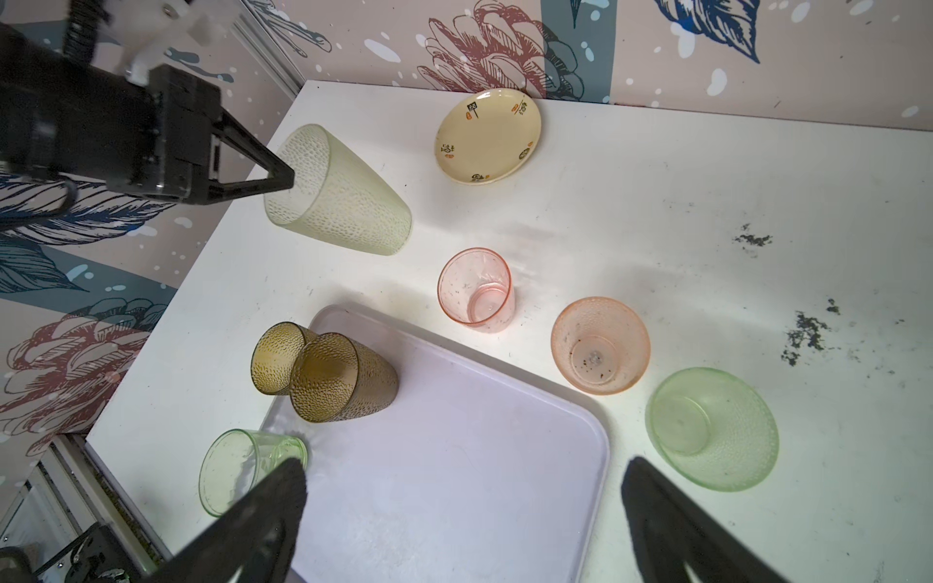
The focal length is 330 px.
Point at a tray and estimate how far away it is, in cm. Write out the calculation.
Location: (480, 404)
Opposite edges: (268, 414), (582, 556)
Size in the image = sqrt((582 - 268)**2 + (556 - 414)**2) = 345 px
Actual size ~ 38.6 cm
Distance from the camera = focal length * actual size / size in the image = 330 * 38.6 / 345 = 36.9 cm
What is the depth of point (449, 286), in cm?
34.4
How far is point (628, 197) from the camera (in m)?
0.38
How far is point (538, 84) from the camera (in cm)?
46.7
